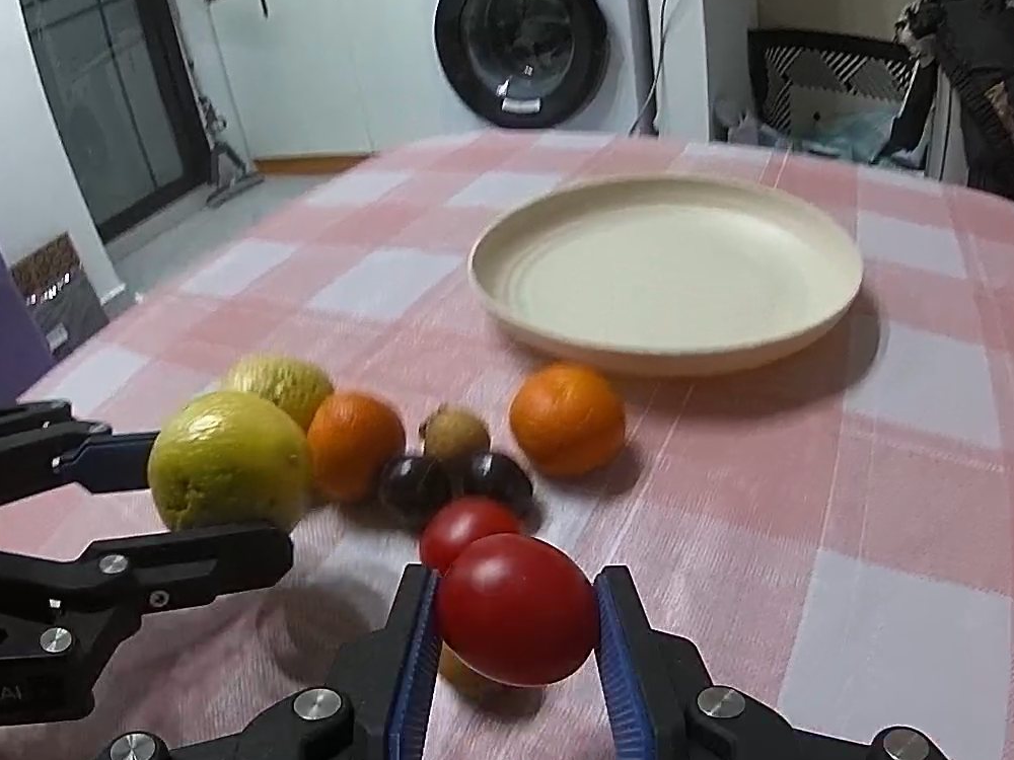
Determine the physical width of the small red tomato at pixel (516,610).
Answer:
1.1 in
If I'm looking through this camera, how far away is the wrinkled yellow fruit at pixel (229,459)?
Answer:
5.6 in
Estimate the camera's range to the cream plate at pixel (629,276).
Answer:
12.2 in
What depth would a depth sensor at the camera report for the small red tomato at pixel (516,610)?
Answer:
3.7 in
